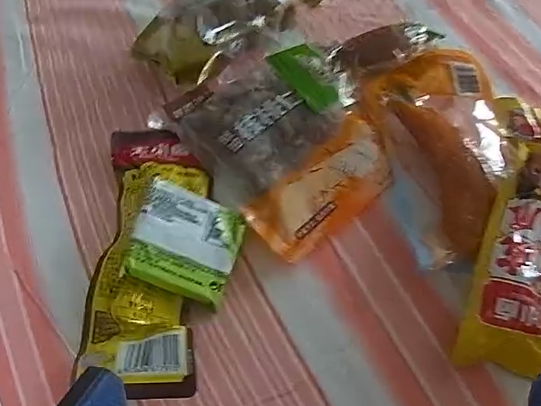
Where would the green packet seen at [184, 246] land, top or bottom, once the image is given a quarter-turn counterclockwise?
bottom
If the green packet seen at [184, 246] had been mistakenly moved to exactly where the yellow-red packet seen at [499, 330] is, which way would it need to go back in the image, left or right?
left
Reading the picture as a north-up map, is the green packet seen at [184, 246] further south than the yellow-red packet seen at [499, 330]?
no
If the image centre were the origin and the x-axis pointed left, would the yellow-red packet seen at [499, 330]'s x value be negative or positive?
negative
